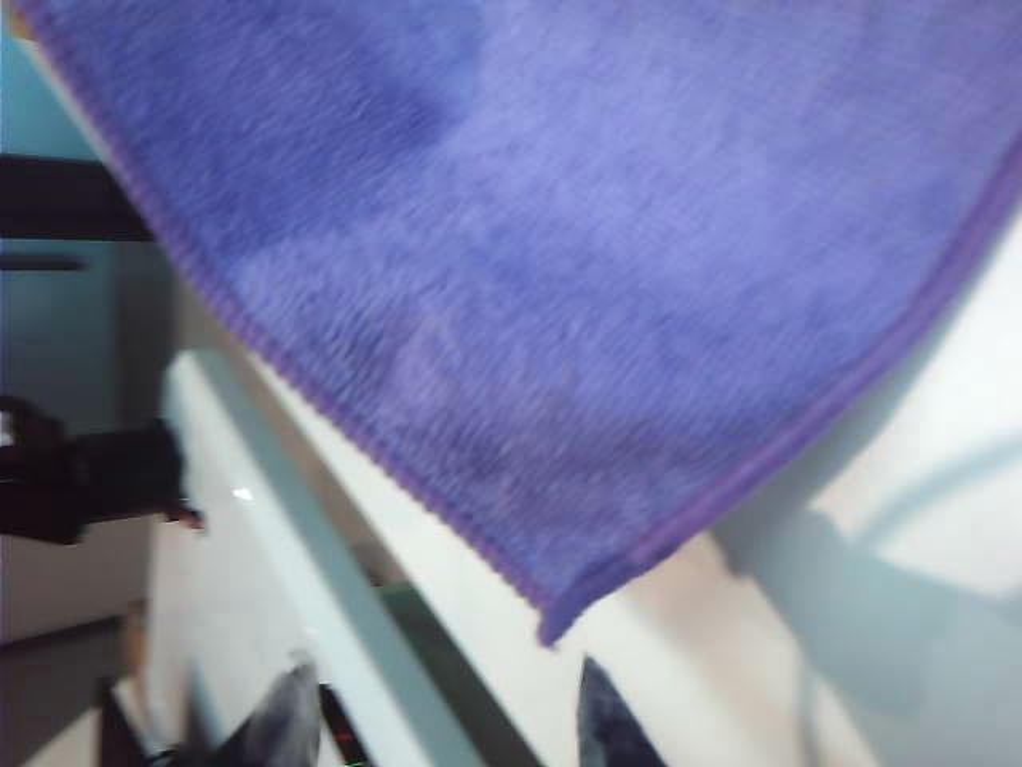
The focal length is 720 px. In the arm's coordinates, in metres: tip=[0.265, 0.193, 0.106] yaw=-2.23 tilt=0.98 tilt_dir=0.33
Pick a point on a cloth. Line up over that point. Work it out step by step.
Cloth: pixel (559, 240)
Spot straight below the gripper: (781, 557)
Offset right in the image ≈ -0.031 m
Offset up in the image ≈ 0.062 m
Image right, in the arm's axes = (cos(yaw), sin(yaw)) = (cos(-2.23), sin(-2.23)) = (-0.612, -0.790)
Image up, in the arm's axes = (-sin(yaw), cos(yaw)) = (0.790, -0.612)
Move = offset right * image right + offset up * image up = -0.031 * (-0.612, -0.790) + 0.062 * (0.790, -0.612) = (0.068, -0.013) m
Target = tip + move = (0.265, 0.193) + (0.068, -0.013) = (0.333, 0.180) m
Distance to move = sqrt(0.068^2 + (-0.013)^2) = 0.069 m
Lined up already (within 0.02 m)? 0.069 >= 0.02, so no
